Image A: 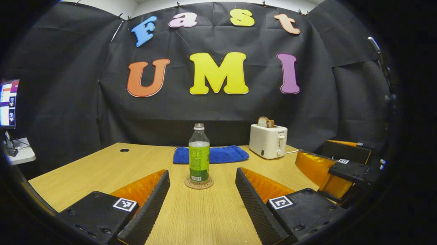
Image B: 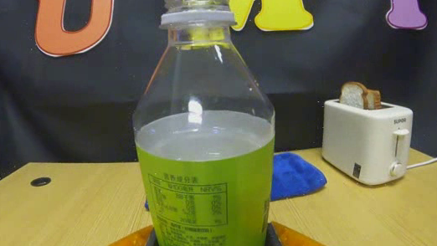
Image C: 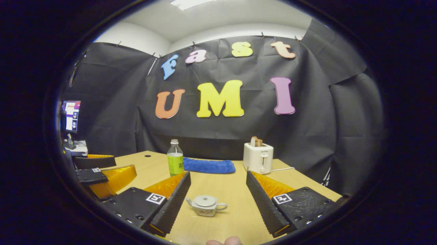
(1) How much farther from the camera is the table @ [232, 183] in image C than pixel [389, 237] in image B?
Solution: 12.6cm
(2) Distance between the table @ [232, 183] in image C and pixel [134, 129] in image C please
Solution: 115.5cm
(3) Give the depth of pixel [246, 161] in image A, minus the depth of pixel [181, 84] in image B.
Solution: 44.2cm
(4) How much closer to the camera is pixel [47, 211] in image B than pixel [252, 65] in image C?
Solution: 38.8cm
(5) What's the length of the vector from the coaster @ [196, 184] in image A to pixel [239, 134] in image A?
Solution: 47.5cm
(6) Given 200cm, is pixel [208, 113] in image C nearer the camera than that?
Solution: Yes
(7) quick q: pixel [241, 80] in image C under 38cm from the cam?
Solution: No
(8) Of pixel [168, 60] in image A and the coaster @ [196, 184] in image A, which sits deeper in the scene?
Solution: Pixel [168, 60] in image A
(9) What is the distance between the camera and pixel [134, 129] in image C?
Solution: 93.3cm
